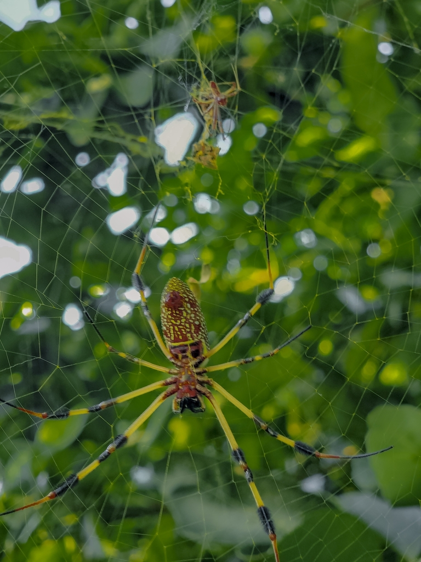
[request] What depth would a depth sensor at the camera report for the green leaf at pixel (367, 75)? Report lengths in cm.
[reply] About 52.5 cm
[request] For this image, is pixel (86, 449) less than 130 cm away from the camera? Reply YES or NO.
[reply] YES
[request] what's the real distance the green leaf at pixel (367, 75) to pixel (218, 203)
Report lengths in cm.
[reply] About 17.6 cm
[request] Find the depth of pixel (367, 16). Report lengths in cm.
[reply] About 53.9 cm
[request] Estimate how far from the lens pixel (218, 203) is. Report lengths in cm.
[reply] About 59.9 cm
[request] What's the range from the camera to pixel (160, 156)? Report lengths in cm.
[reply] About 60.2 cm
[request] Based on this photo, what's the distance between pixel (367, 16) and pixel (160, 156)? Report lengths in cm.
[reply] About 22.4 cm
